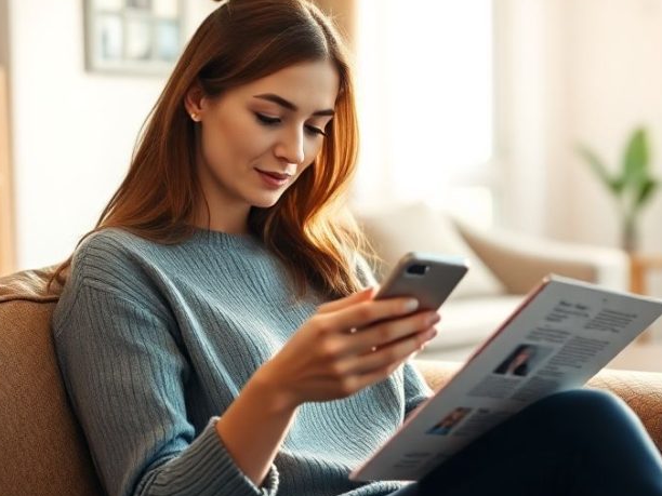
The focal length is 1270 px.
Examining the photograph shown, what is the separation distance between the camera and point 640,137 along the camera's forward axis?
4.96 m

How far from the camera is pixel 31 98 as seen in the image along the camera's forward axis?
14.3ft

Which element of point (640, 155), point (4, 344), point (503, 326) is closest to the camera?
point (503, 326)

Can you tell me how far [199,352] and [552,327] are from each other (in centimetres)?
38

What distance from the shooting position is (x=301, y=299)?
1559 millimetres

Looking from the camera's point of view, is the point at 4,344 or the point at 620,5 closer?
the point at 4,344

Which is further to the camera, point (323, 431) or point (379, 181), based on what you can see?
point (379, 181)

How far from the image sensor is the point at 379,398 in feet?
5.00

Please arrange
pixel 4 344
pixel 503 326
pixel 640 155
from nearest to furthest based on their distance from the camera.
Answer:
pixel 503 326, pixel 4 344, pixel 640 155

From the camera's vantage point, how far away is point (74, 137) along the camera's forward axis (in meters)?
4.51

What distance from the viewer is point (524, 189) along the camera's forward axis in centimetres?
543

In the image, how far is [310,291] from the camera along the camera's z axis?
1598mm

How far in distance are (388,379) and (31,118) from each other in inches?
122

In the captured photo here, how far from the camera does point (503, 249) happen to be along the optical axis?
14.1 ft

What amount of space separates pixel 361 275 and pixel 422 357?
168 centimetres

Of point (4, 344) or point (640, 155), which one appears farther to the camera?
point (640, 155)

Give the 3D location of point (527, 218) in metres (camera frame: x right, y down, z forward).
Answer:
(0.84, -0.13, 5.42)

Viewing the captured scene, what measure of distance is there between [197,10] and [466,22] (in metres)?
1.25

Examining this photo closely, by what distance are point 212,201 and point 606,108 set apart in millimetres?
4050

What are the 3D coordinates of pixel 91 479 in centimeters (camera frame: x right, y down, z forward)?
(-25, 25, 135)

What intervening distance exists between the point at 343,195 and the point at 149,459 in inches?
23.1

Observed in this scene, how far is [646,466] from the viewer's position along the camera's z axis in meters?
1.21

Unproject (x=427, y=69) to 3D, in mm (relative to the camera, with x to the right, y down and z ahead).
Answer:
(418, -771, 5473)
